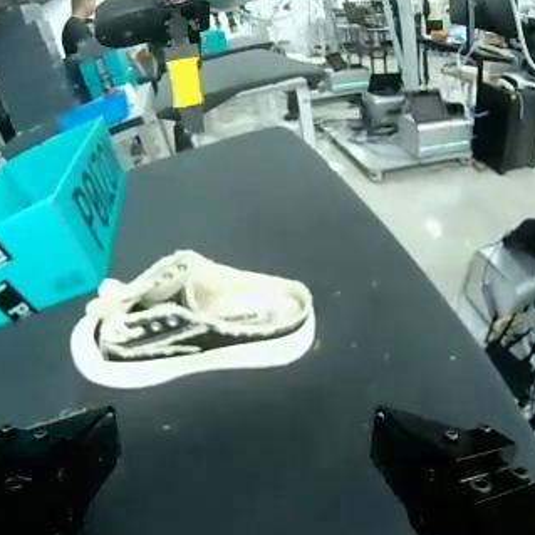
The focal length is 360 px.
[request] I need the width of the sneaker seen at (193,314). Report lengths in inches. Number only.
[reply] 4.7
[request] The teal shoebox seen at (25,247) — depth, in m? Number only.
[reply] 0.407
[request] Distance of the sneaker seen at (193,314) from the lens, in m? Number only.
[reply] 0.290
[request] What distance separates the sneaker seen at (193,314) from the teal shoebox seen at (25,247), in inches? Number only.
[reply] 11.2
